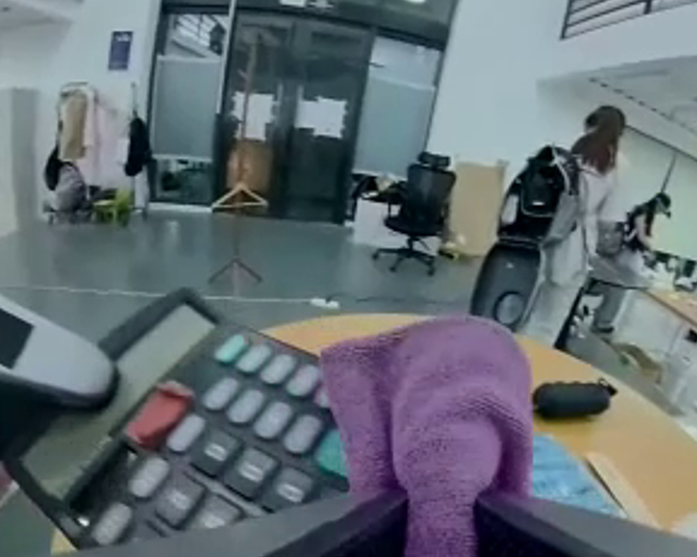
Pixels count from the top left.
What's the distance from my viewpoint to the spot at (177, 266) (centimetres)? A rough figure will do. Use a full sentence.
The range from the camera to the spot at (177, 266) is 301 cm.
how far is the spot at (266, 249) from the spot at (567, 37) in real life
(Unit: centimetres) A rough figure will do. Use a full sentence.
The 3D distance between the spot at (567, 37) and the spot at (266, 249) comes to 403 cm.
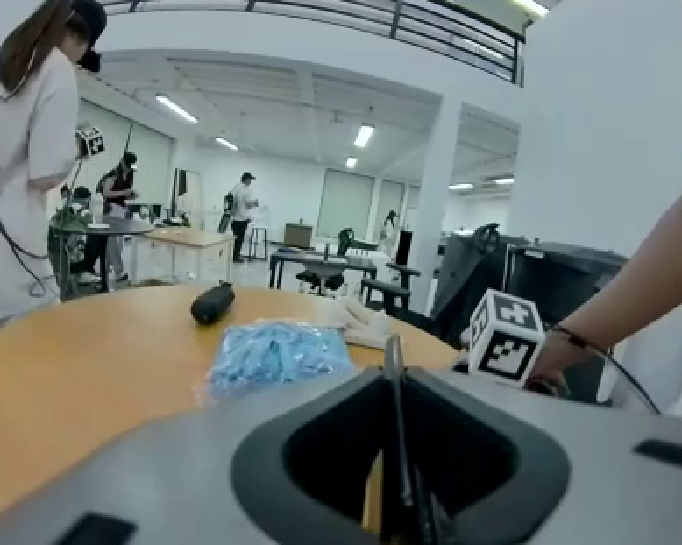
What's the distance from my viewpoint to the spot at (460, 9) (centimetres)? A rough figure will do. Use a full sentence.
The range from the camera to the spot at (460, 9) is 182 cm.
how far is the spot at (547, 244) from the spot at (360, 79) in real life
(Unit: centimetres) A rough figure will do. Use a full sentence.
The 3D distance between the spot at (360, 79) and the spot at (547, 244) comes to 217 cm.
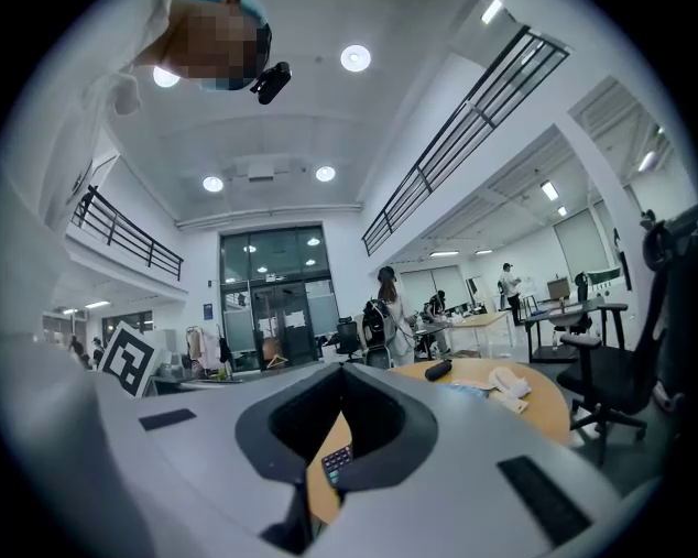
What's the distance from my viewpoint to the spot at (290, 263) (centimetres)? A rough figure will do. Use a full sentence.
The range from the camera to the spot at (290, 263) is 479 cm.
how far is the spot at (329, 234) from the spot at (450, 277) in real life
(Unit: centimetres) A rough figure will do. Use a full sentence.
The 3D distance between the spot at (450, 277) and the spot at (329, 234) comes to 431 cm.
